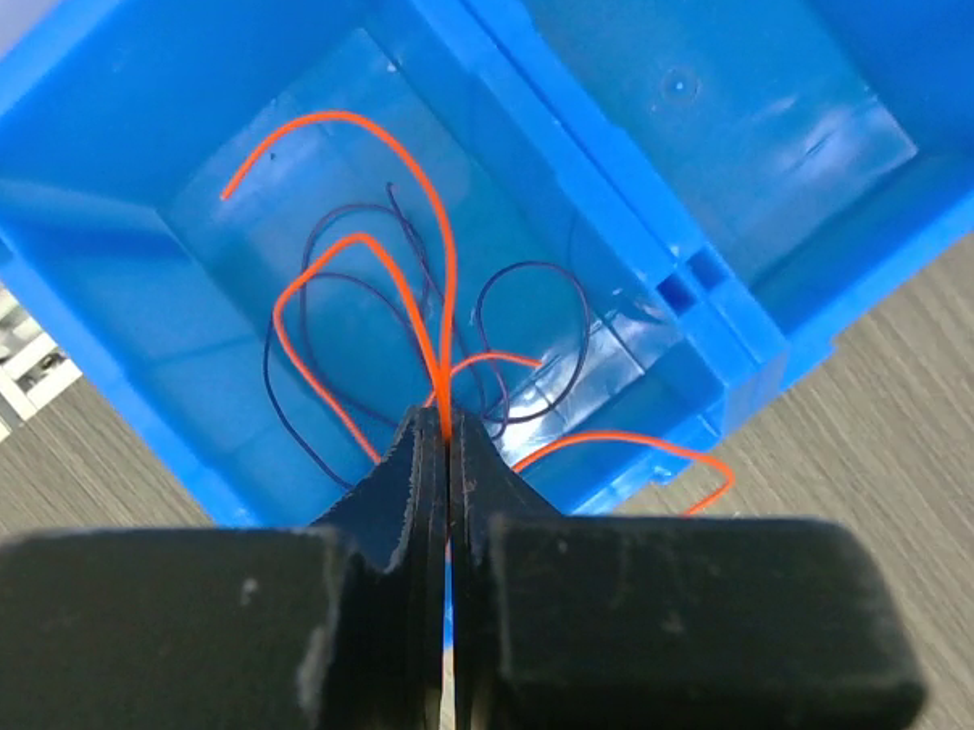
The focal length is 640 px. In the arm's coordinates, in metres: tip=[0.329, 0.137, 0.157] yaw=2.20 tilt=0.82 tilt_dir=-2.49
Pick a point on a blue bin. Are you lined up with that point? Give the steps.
Blue bin: pixel (91, 153)
Spot straight below the gripper: (454, 371)
Offset right in the picture ≈ -0.125 m
Offset up in the picture ≈ 0.081 m
Picture right, in the arm's axes = (cos(yaw), sin(yaw)) = (cos(2.20), sin(2.20)) = (-0.589, 0.808)
Picture up, in the arm's axes = (-sin(yaw), cos(yaw)) = (-0.808, -0.589)
Move = offset right * picture right + offset up * picture up = -0.125 * (-0.589, 0.808) + 0.081 * (-0.808, -0.589) = (0.008, -0.149) m
Target = tip + move = (0.329, 0.137) + (0.008, -0.149) = (0.337, -0.012) m
Length of the move = sqrt(0.008^2 + (-0.149)^2) = 0.149 m
Lined up (within 0.02 m)? 0.149 >= 0.02, so no
